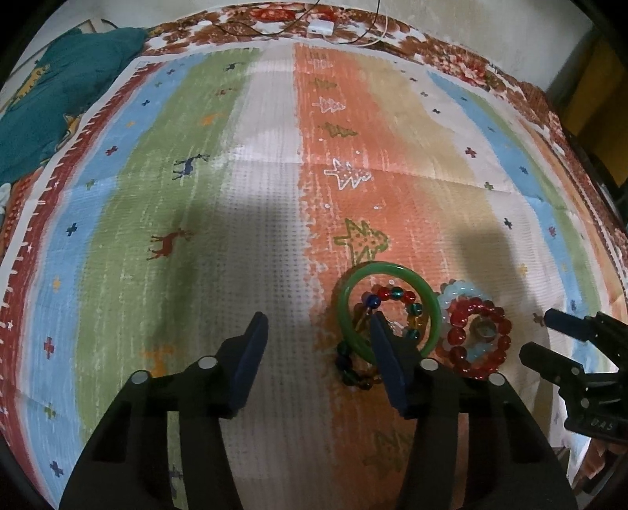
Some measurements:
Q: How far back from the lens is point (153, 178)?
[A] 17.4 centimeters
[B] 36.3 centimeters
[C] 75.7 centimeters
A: [A]
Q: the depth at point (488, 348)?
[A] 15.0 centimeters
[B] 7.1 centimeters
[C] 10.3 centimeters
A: [A]
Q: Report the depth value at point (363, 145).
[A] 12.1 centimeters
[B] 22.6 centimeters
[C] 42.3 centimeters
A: [B]
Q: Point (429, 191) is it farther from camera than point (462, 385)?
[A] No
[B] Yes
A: [B]
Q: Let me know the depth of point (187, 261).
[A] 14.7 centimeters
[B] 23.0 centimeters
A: [A]
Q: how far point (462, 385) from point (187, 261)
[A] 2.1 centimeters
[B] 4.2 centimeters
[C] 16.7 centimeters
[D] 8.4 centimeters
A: [C]
